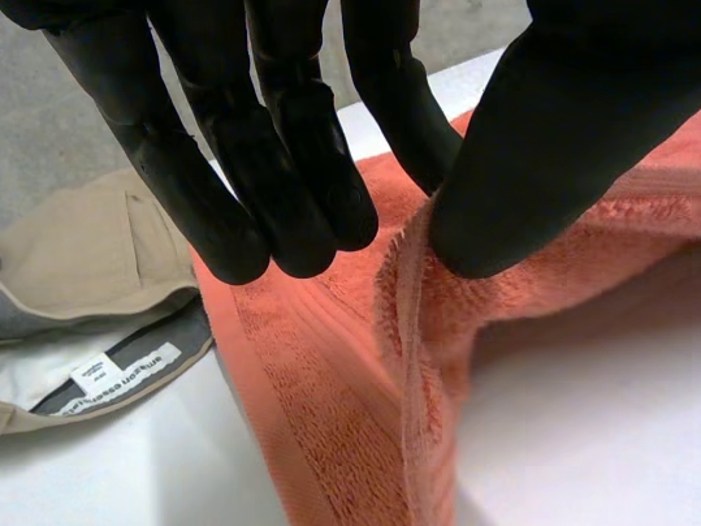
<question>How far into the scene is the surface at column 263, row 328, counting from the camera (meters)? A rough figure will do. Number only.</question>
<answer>0.26</answer>
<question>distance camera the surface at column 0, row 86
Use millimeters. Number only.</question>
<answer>544</answer>
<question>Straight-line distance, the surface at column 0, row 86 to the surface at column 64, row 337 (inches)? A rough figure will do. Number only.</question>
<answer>16</answer>
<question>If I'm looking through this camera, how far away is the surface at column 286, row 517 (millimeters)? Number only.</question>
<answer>181</answer>
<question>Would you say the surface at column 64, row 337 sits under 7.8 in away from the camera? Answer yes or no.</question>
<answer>no</answer>
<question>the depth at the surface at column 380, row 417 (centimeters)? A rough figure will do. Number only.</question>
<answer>20</answer>
